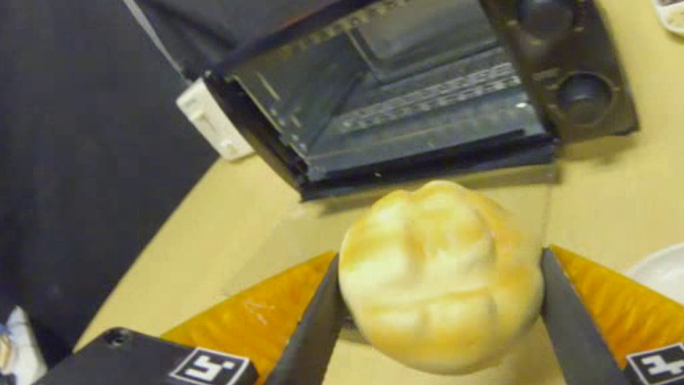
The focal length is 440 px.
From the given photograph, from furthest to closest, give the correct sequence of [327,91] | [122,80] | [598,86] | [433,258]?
[122,80] > [327,91] > [598,86] > [433,258]

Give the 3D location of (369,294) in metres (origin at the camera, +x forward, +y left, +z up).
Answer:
(0.128, -0.007, -0.036)

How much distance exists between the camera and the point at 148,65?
97.9 cm

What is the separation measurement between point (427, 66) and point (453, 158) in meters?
0.175

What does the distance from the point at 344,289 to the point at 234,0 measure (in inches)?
35.83

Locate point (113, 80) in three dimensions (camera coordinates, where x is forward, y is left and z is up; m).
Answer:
(1.000, 0.640, 0.289)

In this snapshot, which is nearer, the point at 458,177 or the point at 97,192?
the point at 458,177

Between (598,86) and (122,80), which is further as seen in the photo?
(122,80)

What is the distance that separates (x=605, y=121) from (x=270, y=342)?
0.287m

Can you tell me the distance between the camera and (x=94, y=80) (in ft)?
3.300

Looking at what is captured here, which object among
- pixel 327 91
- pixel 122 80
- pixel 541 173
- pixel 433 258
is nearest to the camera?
pixel 433 258

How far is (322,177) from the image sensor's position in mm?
446

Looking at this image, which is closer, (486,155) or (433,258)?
(433,258)

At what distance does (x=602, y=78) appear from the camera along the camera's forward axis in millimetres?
243

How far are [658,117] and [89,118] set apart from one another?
1293mm

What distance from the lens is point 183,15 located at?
0.911m

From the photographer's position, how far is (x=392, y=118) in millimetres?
439

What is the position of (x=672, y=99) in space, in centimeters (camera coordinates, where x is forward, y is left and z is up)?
(27.1, -27.7, 7.4)

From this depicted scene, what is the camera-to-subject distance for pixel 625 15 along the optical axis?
1.265 feet

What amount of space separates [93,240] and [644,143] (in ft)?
3.994

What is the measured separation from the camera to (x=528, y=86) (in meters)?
0.275

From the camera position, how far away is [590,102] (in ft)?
0.828

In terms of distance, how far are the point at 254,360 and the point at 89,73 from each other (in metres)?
1.202
